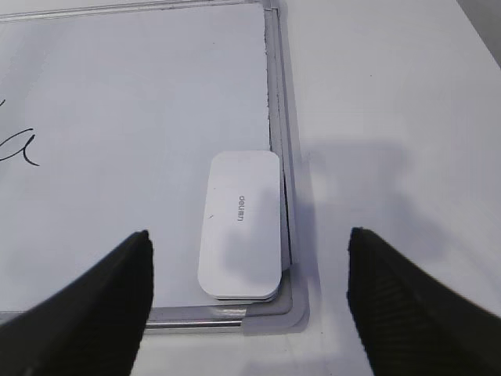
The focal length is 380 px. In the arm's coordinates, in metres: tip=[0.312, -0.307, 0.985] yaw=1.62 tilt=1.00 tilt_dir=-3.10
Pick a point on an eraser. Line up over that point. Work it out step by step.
Eraser: at (240, 224)
Going straight down, the gripper lands at: (244, 348)
Error right in the picture ≈ -0.002 m
Error up in the picture ≈ 0.085 m
Picture right, in the arm's axes = (cos(yaw), sin(yaw)) = (cos(1.62), sin(1.62)) = (-0.049, 0.999)
Picture up, in the arm's axes = (-sin(yaw), cos(yaw)) = (-0.999, -0.049)
Move = error right * picture right + error up * picture up = -0.002 * (-0.049, 0.999) + 0.085 * (-0.999, -0.049) = (-0.085, -0.006) m
Target = tip + move = (0.312, -0.307) + (-0.085, -0.006) = (0.227, -0.313) m
Distance to move = sqrt((-0.085)^2 + (-0.006)^2) = 0.085 m
Lined up already (within 0.02 m)? 0.085 >= 0.02, so no
